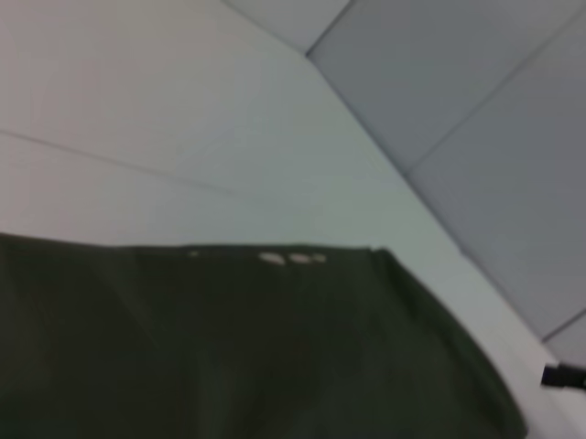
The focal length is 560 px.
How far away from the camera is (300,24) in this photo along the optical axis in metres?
1.136

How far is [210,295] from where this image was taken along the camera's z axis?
1.196 feet

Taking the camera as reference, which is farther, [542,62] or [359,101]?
[359,101]

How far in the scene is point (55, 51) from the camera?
1.582 ft

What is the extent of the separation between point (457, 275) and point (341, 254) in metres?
0.303

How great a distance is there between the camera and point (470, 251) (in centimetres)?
93.2

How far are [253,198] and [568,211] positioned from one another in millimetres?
550

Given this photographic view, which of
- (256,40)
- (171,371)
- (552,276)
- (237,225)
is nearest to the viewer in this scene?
(171,371)

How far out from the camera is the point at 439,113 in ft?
3.269

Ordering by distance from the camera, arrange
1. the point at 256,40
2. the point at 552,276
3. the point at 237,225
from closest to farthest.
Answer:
the point at 237,225 < the point at 552,276 < the point at 256,40

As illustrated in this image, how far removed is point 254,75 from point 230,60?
0.047 meters

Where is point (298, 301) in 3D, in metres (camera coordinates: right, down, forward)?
(0.009, 0.064, 0.450)

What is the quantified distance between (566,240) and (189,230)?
64.7cm

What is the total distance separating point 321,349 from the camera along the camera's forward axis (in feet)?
1.383

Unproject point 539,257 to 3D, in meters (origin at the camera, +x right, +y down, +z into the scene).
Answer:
(0.388, 0.053, 0.863)

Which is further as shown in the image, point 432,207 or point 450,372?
point 432,207

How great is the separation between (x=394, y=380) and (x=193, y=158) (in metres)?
0.261

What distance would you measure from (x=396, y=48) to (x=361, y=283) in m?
0.663

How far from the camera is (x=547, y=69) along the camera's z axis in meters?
0.891

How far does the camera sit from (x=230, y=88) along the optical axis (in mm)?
724

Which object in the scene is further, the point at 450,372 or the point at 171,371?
the point at 450,372

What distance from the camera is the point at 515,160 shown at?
0.904 metres

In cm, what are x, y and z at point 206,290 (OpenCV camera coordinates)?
(-5.3, 4.4, 36.6)
